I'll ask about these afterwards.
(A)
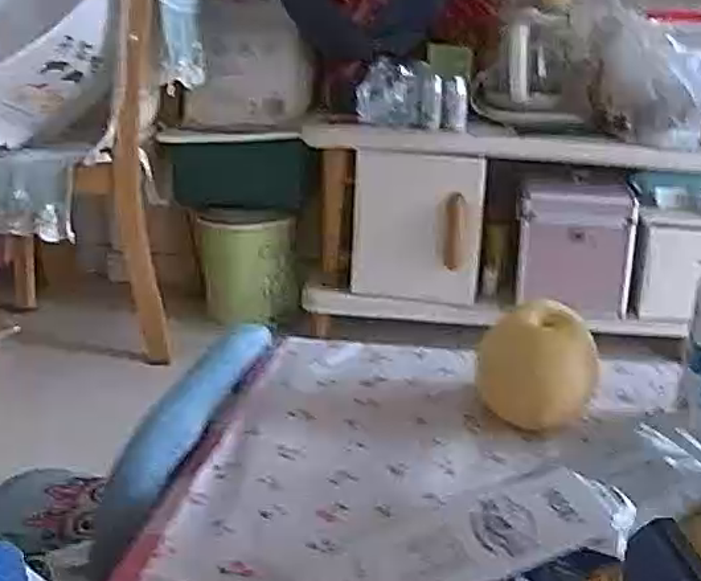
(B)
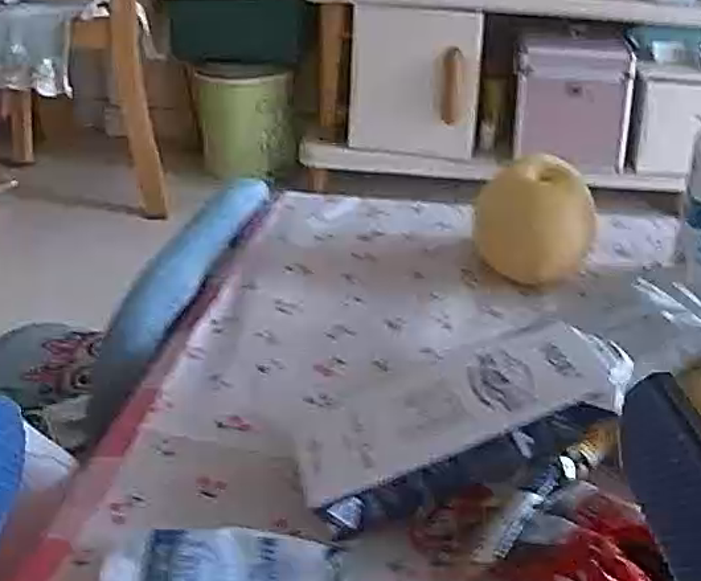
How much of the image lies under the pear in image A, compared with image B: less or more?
Less
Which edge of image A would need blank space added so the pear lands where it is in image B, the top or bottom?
Bottom
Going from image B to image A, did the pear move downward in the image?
Yes
